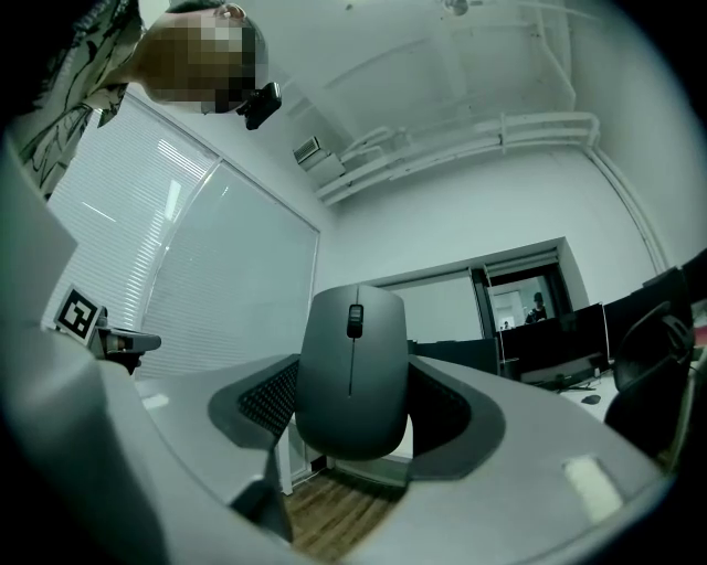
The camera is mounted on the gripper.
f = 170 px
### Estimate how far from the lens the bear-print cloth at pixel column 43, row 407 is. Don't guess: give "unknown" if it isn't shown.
unknown

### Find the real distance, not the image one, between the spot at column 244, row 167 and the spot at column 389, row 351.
1.626 m.

